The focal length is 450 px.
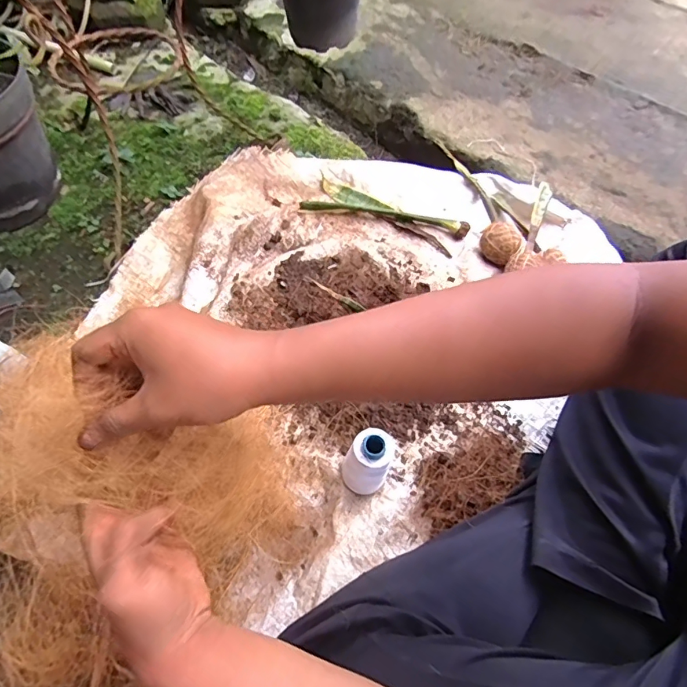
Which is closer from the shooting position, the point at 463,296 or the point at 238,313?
the point at 463,296

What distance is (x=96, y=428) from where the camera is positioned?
0.980 feet

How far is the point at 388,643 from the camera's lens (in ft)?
1.18

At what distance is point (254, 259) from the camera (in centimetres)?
75.8

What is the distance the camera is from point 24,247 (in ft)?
2.44

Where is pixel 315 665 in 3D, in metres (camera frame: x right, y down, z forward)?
(-0.020, 0.228, 0.317)

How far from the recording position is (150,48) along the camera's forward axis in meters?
1.08

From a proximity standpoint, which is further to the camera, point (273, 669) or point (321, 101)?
point (321, 101)

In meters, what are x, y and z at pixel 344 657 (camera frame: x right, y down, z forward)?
(0.001, 0.241, 0.343)

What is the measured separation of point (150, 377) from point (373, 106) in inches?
37.55

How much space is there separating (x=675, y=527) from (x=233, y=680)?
0.43m

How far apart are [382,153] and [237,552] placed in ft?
2.90

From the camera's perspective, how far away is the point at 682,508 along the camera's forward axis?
0.44 m

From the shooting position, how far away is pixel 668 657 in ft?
1.20

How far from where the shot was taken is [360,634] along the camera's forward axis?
36.4cm

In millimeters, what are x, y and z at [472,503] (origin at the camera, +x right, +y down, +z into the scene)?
(155, 192, 539)

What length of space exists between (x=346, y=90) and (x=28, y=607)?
1110 millimetres

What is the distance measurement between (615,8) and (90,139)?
140.3 centimetres

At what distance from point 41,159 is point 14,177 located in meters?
0.04

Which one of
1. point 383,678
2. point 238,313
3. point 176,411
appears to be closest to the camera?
point 176,411

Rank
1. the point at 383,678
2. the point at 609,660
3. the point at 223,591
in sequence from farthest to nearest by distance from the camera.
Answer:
1. the point at 223,591
2. the point at 609,660
3. the point at 383,678

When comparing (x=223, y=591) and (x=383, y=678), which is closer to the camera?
(x=383, y=678)

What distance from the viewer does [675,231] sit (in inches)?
32.13
